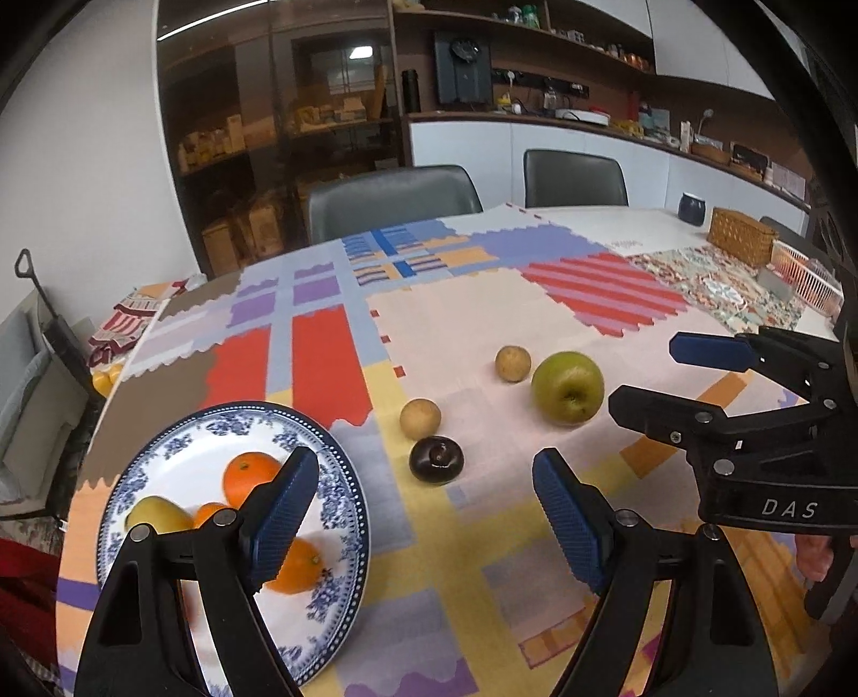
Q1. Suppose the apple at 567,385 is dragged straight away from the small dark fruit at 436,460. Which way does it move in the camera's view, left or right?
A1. right

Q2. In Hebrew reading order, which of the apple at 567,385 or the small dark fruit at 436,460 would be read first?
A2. the apple

